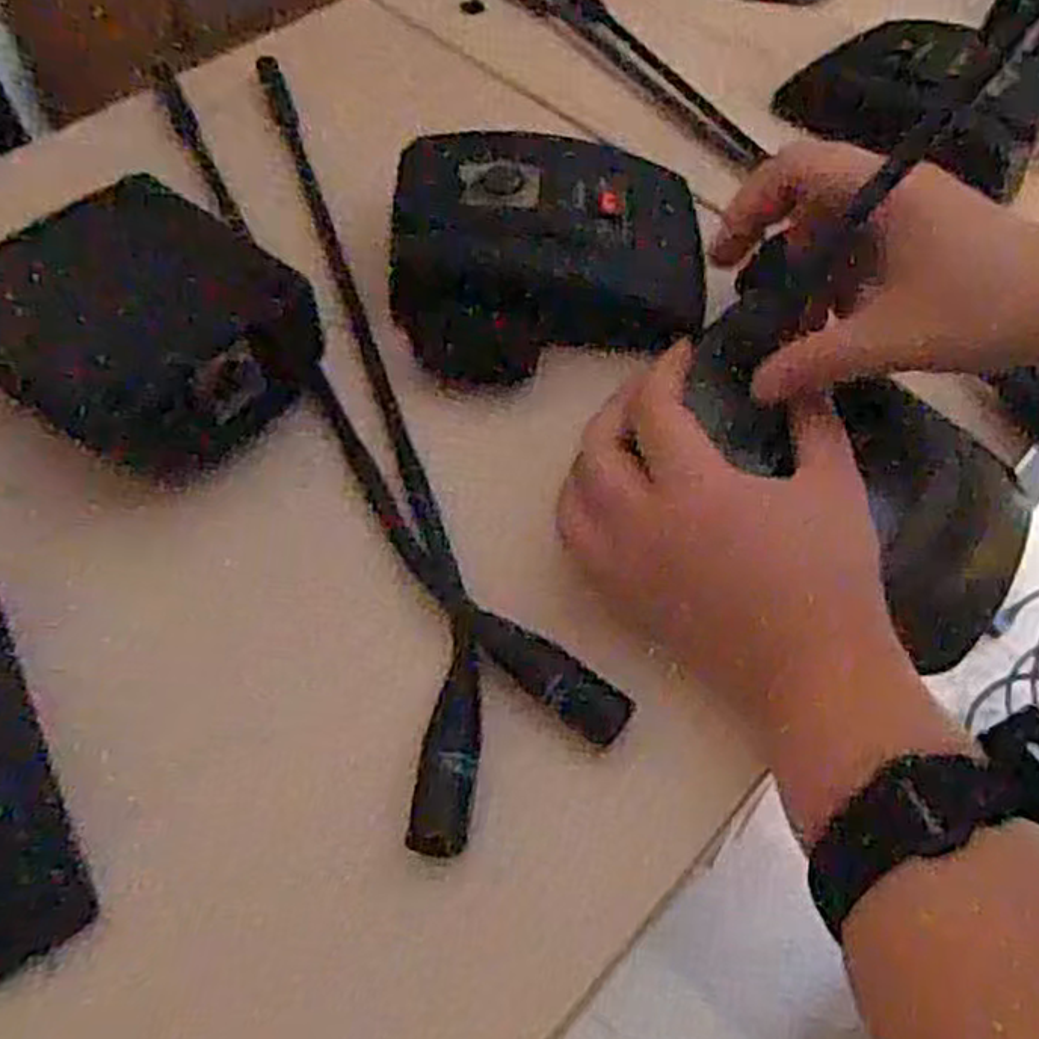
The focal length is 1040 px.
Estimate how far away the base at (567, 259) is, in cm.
44.3
